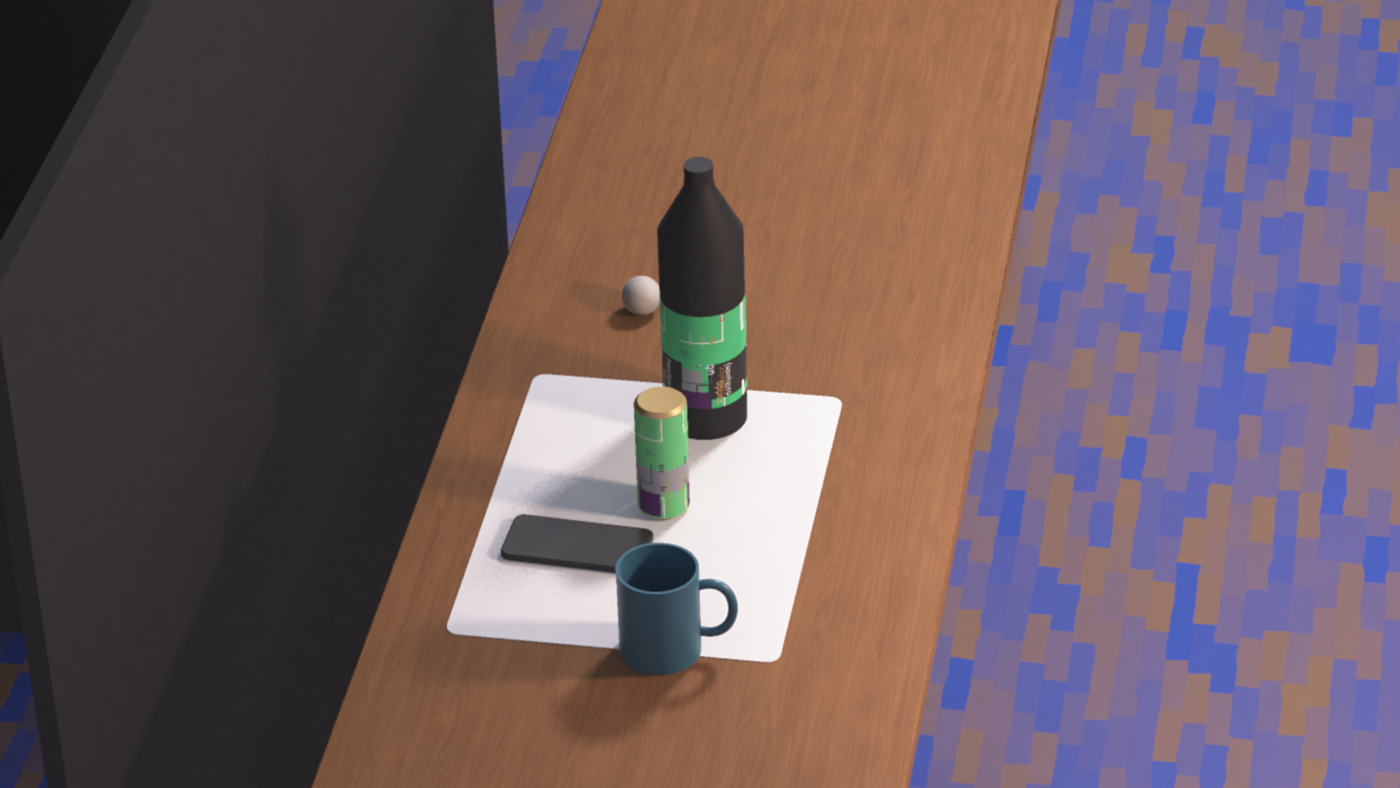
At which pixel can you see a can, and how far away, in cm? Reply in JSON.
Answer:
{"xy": [661, 453], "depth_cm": 418.4}

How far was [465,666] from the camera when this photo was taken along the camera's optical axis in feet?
13.308

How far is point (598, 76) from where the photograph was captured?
494.6 cm

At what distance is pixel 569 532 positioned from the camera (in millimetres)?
4211

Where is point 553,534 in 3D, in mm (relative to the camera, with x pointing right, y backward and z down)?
(-147, -4209, 141)

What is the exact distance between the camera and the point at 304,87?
458.4 cm

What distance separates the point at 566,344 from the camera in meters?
4.496

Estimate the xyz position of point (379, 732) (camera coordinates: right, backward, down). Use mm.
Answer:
(-305, -3979, 322)

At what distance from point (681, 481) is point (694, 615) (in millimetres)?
232

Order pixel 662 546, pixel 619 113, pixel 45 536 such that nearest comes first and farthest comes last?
pixel 45 536
pixel 662 546
pixel 619 113

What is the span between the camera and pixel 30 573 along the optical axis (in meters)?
3.763

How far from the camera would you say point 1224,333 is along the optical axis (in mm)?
5820

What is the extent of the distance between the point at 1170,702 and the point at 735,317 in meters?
1.148

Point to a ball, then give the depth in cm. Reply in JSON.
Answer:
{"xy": [641, 295], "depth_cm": 450.9}

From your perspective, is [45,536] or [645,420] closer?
[45,536]

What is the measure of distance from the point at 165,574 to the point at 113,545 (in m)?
0.193

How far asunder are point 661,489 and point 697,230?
263 mm

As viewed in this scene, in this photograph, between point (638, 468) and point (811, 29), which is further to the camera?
point (811, 29)

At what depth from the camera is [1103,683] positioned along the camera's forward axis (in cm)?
520.8
